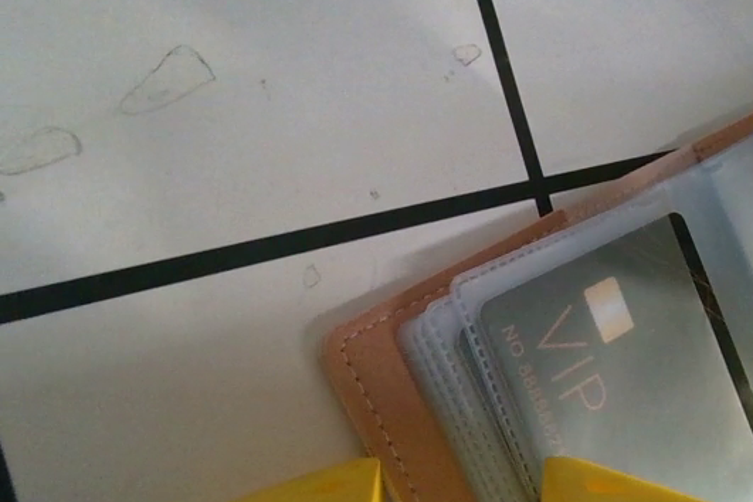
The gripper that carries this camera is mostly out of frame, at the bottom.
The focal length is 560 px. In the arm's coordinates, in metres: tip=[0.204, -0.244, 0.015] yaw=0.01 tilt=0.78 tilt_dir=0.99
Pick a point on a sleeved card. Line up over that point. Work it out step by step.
Sleeved card: at (638, 376)
Spot straight below the gripper: (449, 480)
Offset right in the picture ≈ 0.038 m
Offset up in the picture ≈ 0.018 m
Picture right, in the arm's axes = (cos(yaw), sin(yaw)) = (cos(0.01), sin(0.01)) = (1.000, 0.010)
Picture up, in the arm's axes = (-sin(yaw), cos(yaw)) = (-0.010, 1.000)
Move = offset right · picture right + offset up · picture up = 0.038 · (1.000, 0.010) + 0.018 · (-0.010, 1.000) = (0.038, 0.018) m
Target = tip + move = (0.204, -0.244) + (0.038, 0.018) = (0.242, -0.226) m
Distance to move = √(0.038² + 0.018²) = 0.042 m
Lined up before moving (within 0.02 m)? 0.042 ≥ 0.02, so no
